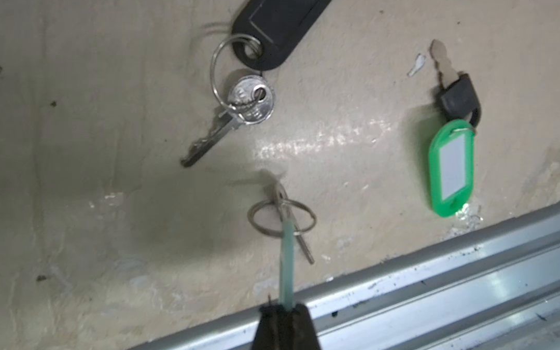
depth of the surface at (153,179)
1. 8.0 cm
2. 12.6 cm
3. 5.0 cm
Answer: 2.
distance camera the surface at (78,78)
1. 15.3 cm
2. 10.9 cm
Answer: 2.
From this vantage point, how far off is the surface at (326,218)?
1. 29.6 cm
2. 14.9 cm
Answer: 2.
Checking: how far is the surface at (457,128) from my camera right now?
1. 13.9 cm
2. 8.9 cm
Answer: 1.
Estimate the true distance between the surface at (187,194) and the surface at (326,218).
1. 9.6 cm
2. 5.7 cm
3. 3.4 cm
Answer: 2.
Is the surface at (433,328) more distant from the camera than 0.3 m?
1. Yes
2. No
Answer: 2.
